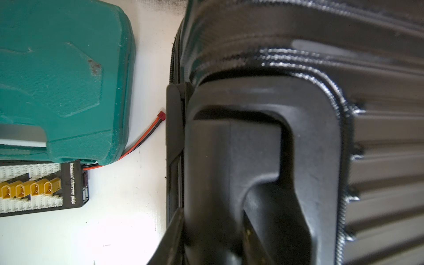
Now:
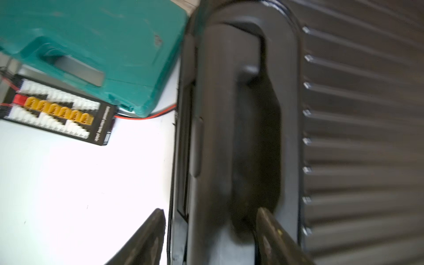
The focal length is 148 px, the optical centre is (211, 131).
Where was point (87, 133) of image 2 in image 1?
[60, 199]
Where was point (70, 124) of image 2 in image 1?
[36, 198]
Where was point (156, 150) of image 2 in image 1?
[145, 185]
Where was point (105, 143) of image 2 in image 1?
[86, 199]
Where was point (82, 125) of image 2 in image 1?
[50, 194]
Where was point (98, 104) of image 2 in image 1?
[58, 164]
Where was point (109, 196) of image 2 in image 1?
[113, 246]
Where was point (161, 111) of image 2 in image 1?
[138, 140]
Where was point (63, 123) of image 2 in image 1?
[28, 199]
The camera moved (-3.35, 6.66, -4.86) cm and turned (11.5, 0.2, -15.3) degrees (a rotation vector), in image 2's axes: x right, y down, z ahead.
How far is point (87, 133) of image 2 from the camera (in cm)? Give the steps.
Same point in image 1: (60, 199)
Lens distortion: small, but non-square pixels can throw off triangulation
Depth ≈ 23.7 cm
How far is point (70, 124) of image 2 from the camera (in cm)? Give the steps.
Same point in image 1: (36, 198)
Lens distortion: small, but non-square pixels can throw off triangulation
Depth ≈ 23.2 cm
